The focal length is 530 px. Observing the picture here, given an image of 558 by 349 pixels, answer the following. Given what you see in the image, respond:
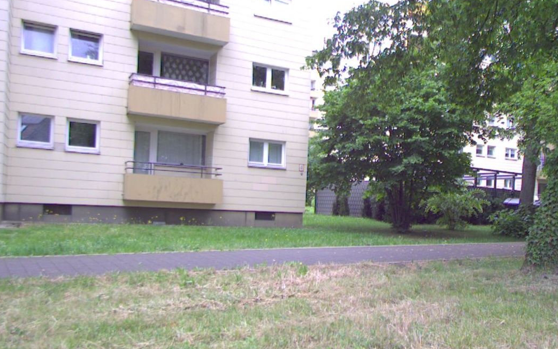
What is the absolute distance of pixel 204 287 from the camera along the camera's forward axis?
663 cm

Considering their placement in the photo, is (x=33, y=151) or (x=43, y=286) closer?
(x=43, y=286)

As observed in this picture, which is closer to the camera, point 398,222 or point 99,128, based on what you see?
point 99,128

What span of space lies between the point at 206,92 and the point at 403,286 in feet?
41.5

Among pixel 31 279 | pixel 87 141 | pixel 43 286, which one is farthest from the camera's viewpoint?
pixel 87 141

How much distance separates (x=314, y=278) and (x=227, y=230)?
28.4 feet

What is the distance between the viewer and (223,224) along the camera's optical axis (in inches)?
743

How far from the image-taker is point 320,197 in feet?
99.5

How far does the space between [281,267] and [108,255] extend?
3335 millimetres

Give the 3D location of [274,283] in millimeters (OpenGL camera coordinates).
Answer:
(-56, -1445, -7273)

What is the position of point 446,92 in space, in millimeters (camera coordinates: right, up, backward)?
(3420, 1607, -10573)

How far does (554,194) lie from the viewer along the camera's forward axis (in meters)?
7.92

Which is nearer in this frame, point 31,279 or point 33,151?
point 31,279

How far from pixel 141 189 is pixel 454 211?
1247 cm

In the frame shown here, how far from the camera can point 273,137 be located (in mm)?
19683

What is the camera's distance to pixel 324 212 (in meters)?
28.2

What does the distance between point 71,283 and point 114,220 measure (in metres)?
11.0

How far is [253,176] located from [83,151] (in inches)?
220

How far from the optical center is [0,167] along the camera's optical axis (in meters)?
15.1

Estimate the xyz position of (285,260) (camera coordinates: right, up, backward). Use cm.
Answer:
(13, -150, -964)

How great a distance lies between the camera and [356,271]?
8534 millimetres

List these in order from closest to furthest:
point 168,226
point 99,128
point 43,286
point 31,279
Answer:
point 43,286, point 31,279, point 168,226, point 99,128

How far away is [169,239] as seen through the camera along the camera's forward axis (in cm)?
1280
